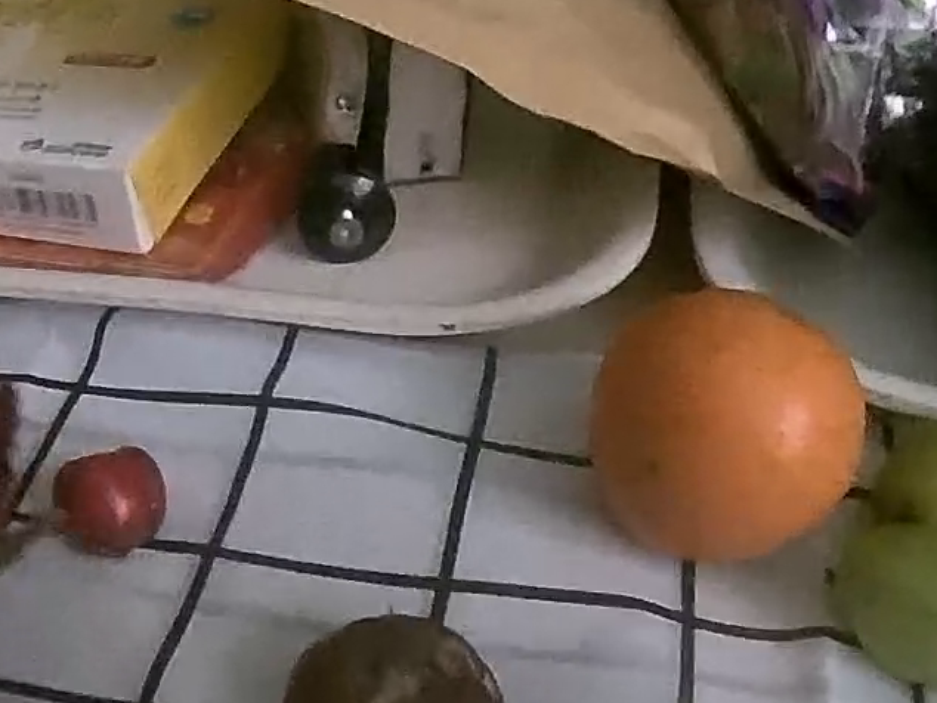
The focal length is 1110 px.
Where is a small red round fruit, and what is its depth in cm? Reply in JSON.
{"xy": [111, 499], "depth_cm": 20.5}
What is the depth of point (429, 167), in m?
0.300
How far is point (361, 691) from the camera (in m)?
0.172
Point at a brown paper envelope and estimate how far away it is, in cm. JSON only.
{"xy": [436, 2], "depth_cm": 22.5}
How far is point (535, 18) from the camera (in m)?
0.241
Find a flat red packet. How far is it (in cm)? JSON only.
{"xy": [215, 231], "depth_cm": 27.6}
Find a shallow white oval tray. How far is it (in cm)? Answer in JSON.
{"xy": [510, 290], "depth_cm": 26.3}
